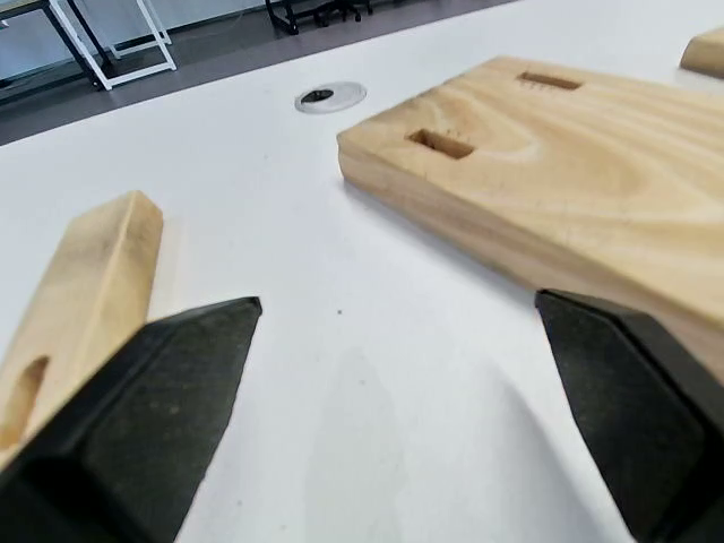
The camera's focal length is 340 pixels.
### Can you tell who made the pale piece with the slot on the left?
No, I can't tell from the photo who made it.

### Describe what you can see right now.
I see my two dark gripper fingers over a white table with pale wooden pieces on it, some with slots cut in them, and a dark floor with furniture legs in the background.

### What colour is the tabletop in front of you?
The tabletop is white.

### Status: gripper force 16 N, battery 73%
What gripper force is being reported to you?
The reported gripper force is 16 N.

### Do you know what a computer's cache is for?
A cache keeps frequently used data close at hand so that it can be accessed faster.

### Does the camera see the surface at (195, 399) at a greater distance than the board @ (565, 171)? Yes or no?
No.

